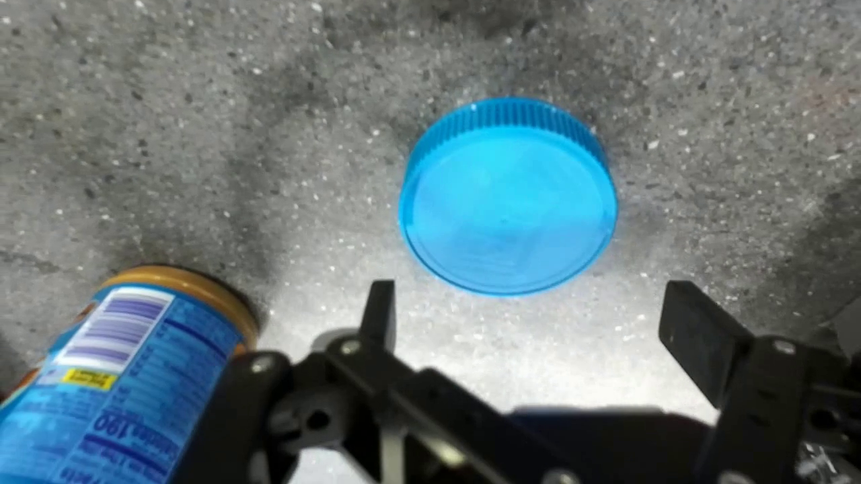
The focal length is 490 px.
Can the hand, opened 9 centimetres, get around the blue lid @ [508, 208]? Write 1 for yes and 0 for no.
1
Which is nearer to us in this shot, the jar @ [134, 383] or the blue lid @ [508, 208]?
the blue lid
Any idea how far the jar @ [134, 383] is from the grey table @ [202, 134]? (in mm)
around 91 millimetres
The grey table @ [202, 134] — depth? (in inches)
around 6.7 inches
